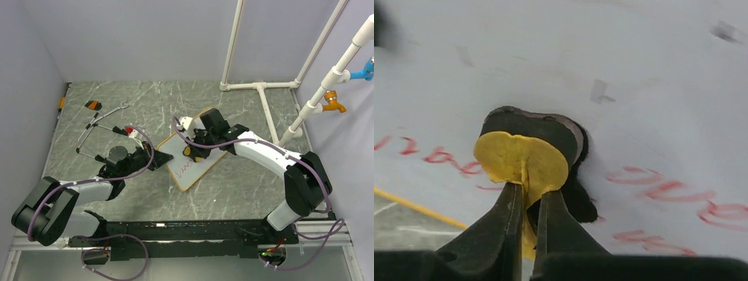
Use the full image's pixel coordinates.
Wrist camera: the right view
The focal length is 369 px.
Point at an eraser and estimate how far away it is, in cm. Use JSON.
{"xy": [522, 158], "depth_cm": 12.4}
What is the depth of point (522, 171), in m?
0.125
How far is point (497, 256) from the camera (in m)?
0.073
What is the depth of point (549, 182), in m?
0.126
